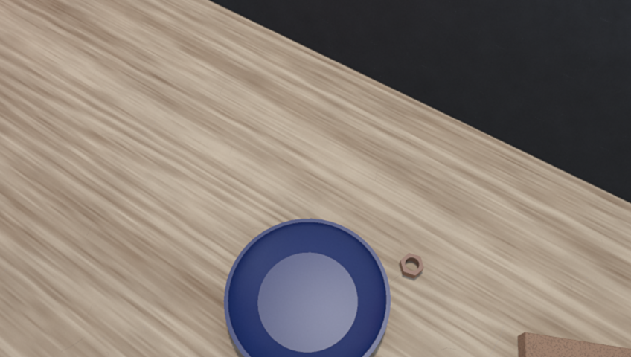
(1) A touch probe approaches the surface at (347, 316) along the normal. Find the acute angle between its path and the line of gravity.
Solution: 0°
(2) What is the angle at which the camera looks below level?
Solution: 61°
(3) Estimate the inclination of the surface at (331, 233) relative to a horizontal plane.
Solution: 42°
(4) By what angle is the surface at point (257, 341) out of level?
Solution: 30°
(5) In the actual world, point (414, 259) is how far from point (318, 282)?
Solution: 91mm
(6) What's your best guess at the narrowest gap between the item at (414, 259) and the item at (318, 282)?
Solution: 20mm
